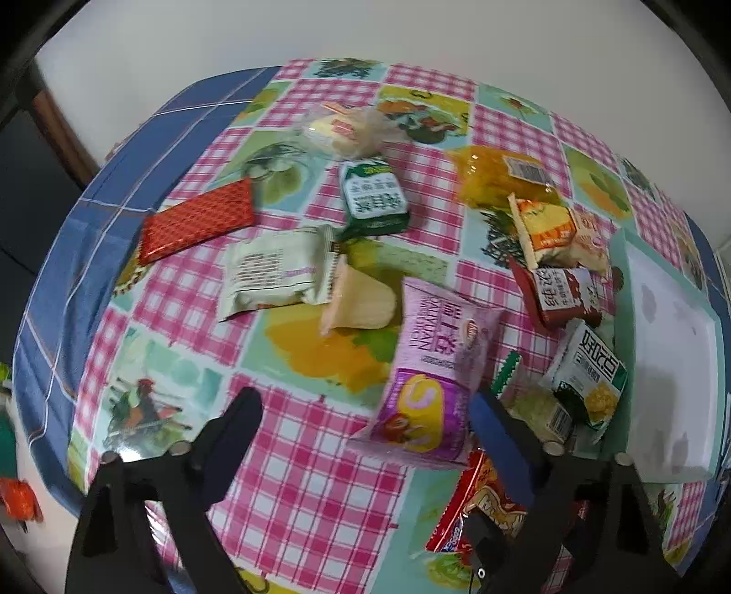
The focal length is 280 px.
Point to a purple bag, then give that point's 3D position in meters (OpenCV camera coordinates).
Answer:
(433, 366), at (0.033, 0.025, 0.132)

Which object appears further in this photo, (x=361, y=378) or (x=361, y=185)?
(x=361, y=185)

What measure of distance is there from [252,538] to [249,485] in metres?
0.037

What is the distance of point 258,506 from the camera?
0.432 feet

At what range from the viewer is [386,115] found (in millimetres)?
254

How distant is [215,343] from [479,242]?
0.680ft

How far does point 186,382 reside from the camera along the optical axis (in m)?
0.162

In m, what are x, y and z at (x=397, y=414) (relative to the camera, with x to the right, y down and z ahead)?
(0.016, 0.047, 0.126)

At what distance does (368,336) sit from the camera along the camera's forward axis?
175 mm

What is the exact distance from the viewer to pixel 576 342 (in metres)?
0.145

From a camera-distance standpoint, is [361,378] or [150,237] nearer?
[361,378]

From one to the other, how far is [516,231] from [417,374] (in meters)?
0.160

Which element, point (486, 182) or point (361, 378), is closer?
point (361, 378)

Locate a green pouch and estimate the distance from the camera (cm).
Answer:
(375, 197), 18.3 cm

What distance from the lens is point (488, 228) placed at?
0.674ft

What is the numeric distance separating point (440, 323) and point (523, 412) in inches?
2.93

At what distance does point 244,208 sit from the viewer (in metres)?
0.205

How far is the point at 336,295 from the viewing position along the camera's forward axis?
0.145 m

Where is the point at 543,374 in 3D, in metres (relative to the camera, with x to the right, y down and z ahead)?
(0.125, 0.042, 0.164)
